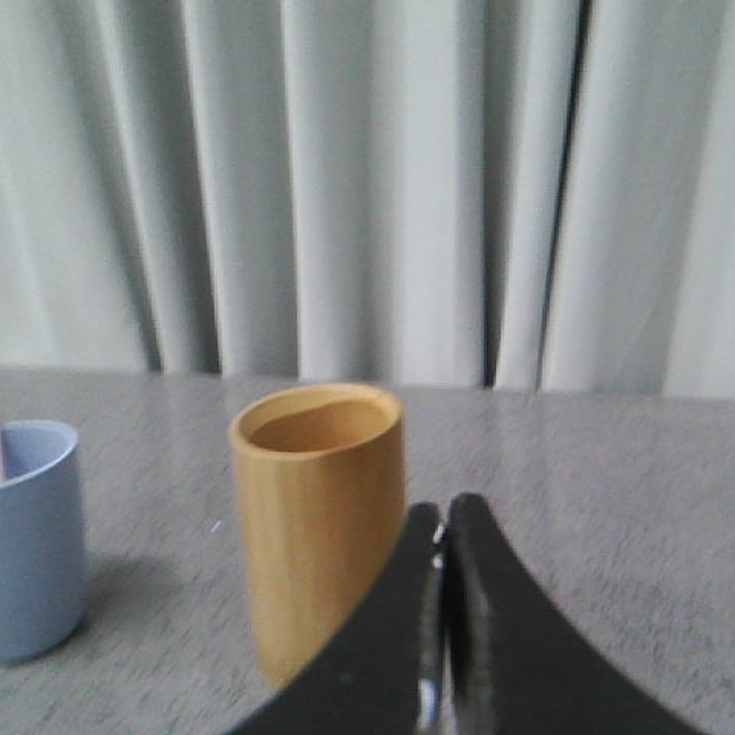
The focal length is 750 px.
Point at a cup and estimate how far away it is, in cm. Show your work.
Location: (20, 524)
Edges: (21, 421), (21, 659)
Span in pixels = 659 - 421 = 238 px
Actual span ≈ 12.2 cm
Depth = focal length · actual span / span in pixels = 750 · 12.2 / 238 = 38.4 cm
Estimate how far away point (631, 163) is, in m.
0.647
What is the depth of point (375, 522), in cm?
34.0
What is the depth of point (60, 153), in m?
0.718
